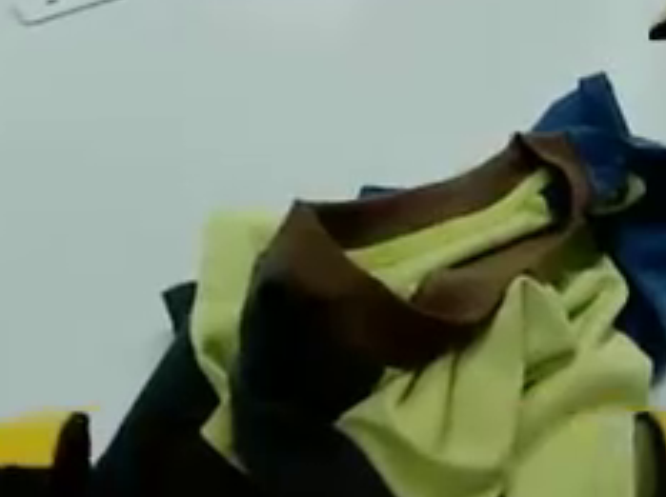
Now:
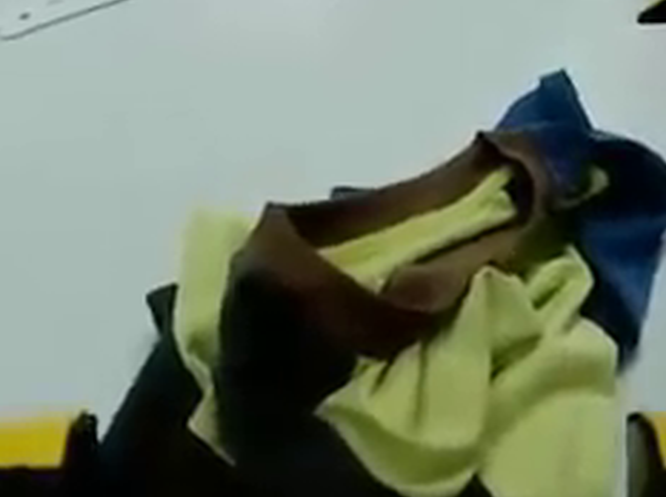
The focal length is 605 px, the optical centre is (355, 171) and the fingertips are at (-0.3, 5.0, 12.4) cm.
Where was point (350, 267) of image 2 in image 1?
[379, 271]
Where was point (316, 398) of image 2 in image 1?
[338, 410]
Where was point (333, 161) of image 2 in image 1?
[363, 159]
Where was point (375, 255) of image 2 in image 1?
[406, 259]
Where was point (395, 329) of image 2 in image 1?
[425, 340]
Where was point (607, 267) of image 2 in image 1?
[642, 278]
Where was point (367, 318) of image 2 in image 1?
[394, 327]
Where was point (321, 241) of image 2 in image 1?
[350, 242]
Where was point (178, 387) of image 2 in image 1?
[193, 391]
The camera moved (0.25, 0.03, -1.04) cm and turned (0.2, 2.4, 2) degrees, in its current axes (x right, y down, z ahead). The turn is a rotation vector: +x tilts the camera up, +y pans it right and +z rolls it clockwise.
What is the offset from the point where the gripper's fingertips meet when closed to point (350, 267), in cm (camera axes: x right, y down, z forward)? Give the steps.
Same point in image 1: (379, 271)
Lens distortion: small
Corrected for the turn = (379, 271) rotated by (-0.2, -2.4, -2) degrees = (357, 273)
Parallax in x = 357 − 350 = 7 px, too small to triangulate
Depth ≈ 20.7 cm
Right of the camera = (x − centre x) × depth ÷ focal length = (350 − 355) × 20.7 ÷ 605 = -0.2 cm
Down from the camera = (y − centre y) × depth ÷ focal length = (267 − 171) × 20.7 ÷ 605 = 3.3 cm
Offset = (right, down, depth) − fingertips = (-0.2, 3.3, 20.7) − (-0.3, 5.0, 12.4) = (0.1, -1.7, 8.3) cm
Would the fingertips close on that exact spot? no
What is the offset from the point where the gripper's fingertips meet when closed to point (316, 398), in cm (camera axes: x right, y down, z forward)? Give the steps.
Same point in image 1: (338, 410)
Lens distortion: noticeable, but triangulation still works here
Corrected for the turn = (338, 410) rotated by (-0.2, -2.4, -2) degrees = (321, 414)
Parallax in y = 414 − 398 = 16 px
Pixels from centre = 414 − 171 = 243 px
Depth = (focal length × move down − pixels from centre × move ahead) ÷ parallax = (605 × 0.03 − 243 × (-1.04)) ÷ 16 = (18.15 − (-252.72)) ÷ 16 = 270.87 ÷ 16 = 16.9 cm
Right of the camera ≈ -1.1 cm
Down from the camera ≈ 6.7 cm
Offset = (right, down, depth) − fingertips = (-1.1, 6.7, 16.9) − (-0.3, 5.0, 12.4) = (-0.8, 1.7, 4.5) cm
Would the fingertips close on that exact spot? no
